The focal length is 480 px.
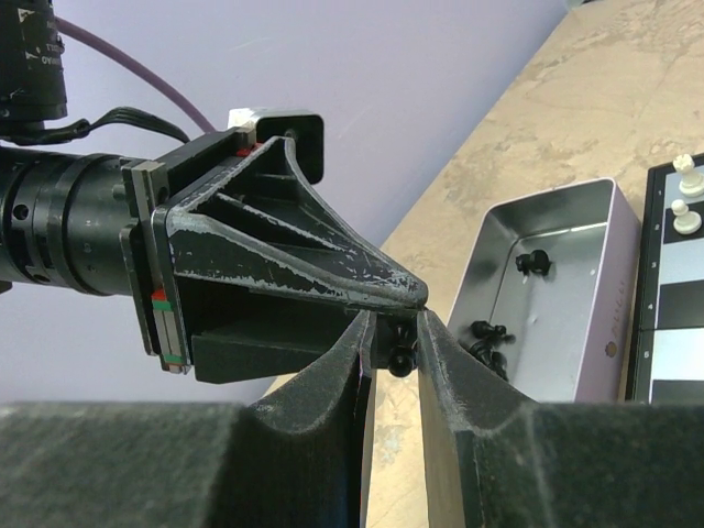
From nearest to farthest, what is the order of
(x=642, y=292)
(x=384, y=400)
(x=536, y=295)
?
1. (x=642, y=292)
2. (x=536, y=295)
3. (x=384, y=400)

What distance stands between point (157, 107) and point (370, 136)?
234mm

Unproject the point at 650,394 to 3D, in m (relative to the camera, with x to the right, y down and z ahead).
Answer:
(0.166, 0.073, 0.248)

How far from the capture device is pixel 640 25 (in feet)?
1.578

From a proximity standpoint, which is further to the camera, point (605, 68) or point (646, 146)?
point (605, 68)

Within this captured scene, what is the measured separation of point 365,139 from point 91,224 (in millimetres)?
443

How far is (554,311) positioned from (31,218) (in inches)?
12.52

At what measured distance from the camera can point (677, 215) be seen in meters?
0.283

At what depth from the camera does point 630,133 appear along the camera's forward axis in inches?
15.67

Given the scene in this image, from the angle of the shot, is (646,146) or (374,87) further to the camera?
(374,87)

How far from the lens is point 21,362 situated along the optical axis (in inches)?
20.70

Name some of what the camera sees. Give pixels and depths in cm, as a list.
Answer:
- pawn (402, 355): 15.9 cm
- metal tray (554, 286): 36.0 cm

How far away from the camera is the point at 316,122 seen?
0.875 feet

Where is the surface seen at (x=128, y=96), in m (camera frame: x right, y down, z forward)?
(-0.218, -0.165, 0.494)

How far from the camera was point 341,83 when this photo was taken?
0.563m

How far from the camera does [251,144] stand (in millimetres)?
229

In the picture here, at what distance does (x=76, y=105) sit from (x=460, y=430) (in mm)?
530

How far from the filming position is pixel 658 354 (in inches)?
10.12
